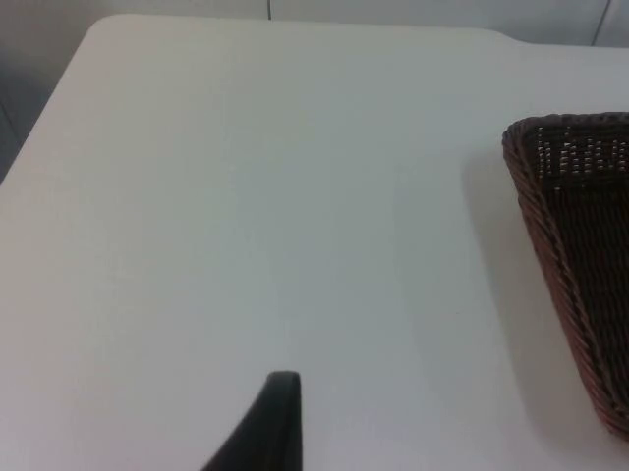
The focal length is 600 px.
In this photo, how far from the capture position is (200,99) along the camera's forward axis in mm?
643

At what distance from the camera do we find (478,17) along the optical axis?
73.3cm

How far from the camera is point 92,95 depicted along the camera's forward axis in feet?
2.113

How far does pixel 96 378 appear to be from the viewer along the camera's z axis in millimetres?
431

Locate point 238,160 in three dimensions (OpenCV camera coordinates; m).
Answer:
(-0.077, -0.083, 0.582)

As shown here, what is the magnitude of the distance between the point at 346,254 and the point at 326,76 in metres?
0.260

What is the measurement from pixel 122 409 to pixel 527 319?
1.000ft

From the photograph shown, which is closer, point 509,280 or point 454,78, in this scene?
point 509,280

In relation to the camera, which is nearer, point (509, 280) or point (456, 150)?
point (509, 280)

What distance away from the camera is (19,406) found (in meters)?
0.416

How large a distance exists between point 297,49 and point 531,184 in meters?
0.355

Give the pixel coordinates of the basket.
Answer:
[575, 255]

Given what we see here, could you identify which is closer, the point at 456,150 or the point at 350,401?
the point at 350,401

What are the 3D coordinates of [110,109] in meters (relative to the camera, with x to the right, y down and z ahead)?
(-0.215, -0.142, 0.630)

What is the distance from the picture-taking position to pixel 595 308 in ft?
1.523

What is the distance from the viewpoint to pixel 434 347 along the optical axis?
1.478ft

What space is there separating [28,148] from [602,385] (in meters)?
0.533

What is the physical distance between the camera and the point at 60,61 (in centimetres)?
80.7
